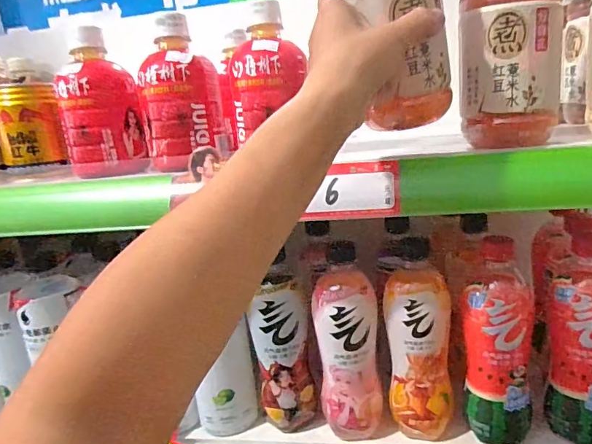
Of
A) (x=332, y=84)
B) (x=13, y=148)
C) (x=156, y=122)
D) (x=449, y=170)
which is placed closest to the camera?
(x=332, y=84)

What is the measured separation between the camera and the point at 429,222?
0.53 m

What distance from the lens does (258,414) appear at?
0.52 meters

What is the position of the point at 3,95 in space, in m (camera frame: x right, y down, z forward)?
(-0.285, -0.124, 0.461)

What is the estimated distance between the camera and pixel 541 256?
0.54m

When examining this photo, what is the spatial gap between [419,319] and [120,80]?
0.36m

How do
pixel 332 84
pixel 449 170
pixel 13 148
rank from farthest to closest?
1. pixel 13 148
2. pixel 449 170
3. pixel 332 84

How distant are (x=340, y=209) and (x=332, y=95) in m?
0.11

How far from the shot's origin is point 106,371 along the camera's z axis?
210mm

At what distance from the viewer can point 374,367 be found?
46.2 centimetres

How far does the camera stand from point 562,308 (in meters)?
0.40

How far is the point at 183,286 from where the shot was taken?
0.733ft

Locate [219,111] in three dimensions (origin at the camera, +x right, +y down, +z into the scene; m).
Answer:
(-0.071, -0.103, 0.423)

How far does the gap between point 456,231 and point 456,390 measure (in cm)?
17.7

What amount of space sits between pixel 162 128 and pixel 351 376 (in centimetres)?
29.9

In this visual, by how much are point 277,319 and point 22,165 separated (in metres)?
0.30

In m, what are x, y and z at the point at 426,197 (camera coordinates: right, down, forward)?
(0.103, -0.019, 0.345)

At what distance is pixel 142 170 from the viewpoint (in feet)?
1.52

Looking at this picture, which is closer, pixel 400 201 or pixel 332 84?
pixel 332 84

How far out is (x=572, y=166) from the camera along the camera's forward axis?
333 mm

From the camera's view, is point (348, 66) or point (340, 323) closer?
point (348, 66)

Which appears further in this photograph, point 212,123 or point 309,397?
point 309,397

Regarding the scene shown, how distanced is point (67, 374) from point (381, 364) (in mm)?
341
